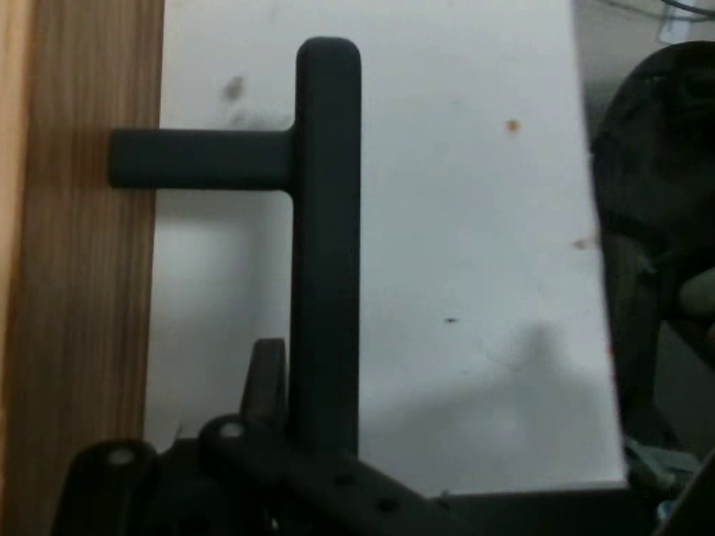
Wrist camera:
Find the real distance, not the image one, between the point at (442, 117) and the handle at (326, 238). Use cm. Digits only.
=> 11.0
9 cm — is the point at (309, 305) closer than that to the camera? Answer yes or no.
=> No
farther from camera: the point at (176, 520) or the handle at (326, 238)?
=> handle at (326, 238)
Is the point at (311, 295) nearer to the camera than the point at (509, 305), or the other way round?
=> point at (311, 295)
